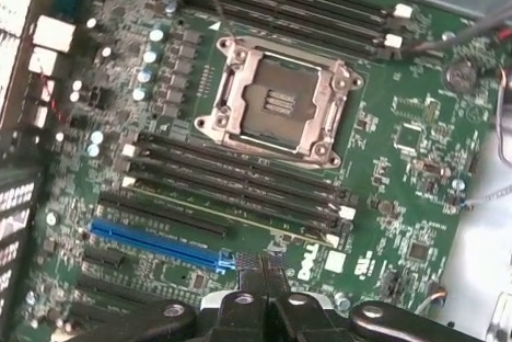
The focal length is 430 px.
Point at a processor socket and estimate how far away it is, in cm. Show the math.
Pixel: (282, 94)
Endpoints: (219, 86), (339, 119)
Apparent size = sqrt((339 - 219)^2 + (119 - 86)^2) = 124 px
Real size ≈ 8.4 cm
Distance from the camera = focal length * real size / apparent size = 430 * 8.4 / 124 = 29.1 cm
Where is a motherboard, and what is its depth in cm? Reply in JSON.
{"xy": [246, 111], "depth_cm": 29.5}
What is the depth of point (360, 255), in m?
0.300
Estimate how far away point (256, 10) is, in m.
0.294
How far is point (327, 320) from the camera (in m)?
0.098
